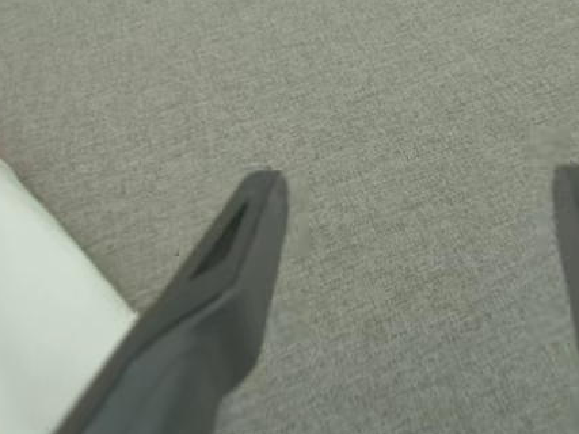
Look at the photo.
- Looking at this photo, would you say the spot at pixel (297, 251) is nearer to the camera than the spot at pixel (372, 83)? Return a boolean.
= true
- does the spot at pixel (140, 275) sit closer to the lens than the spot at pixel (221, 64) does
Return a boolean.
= true
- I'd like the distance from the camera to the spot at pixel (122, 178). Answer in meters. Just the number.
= 0.221
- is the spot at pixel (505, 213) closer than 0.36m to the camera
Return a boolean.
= true
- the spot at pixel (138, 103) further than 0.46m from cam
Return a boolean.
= false
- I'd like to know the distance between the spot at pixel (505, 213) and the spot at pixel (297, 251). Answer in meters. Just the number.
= 0.058
